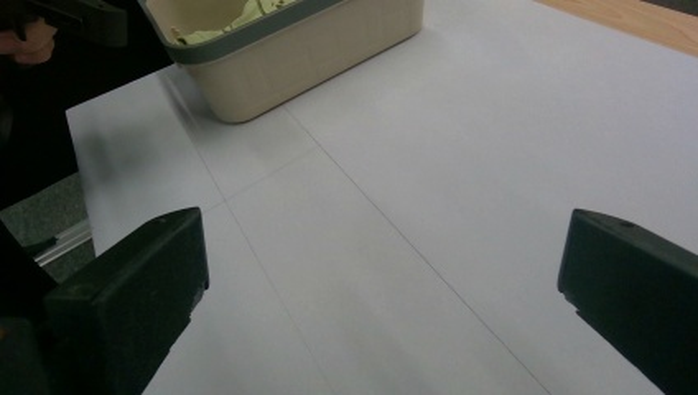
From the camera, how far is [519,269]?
0.221m

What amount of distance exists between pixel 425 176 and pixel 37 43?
286mm

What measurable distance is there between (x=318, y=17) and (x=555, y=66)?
0.722 feet

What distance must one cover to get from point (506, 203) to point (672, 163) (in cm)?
11.9

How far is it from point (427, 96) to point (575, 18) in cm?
19.0

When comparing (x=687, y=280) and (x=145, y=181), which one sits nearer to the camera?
(x=687, y=280)

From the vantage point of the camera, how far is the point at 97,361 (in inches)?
2.18

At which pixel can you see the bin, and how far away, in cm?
(313,50), 32.4 cm

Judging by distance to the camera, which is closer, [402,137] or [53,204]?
[402,137]

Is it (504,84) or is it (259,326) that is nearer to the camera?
(259,326)

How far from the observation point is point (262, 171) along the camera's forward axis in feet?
0.995

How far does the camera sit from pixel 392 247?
24.3 cm

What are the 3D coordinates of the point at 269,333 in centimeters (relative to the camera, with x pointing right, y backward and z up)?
(-4.9, -22.2, -8.4)

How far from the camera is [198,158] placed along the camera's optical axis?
1.069 feet

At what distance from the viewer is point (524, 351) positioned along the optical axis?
0.636 ft

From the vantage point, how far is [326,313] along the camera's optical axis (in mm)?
224

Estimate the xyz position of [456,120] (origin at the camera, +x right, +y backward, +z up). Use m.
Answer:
(0.093, -0.304, 0.066)

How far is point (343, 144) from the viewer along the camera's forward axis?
0.309m
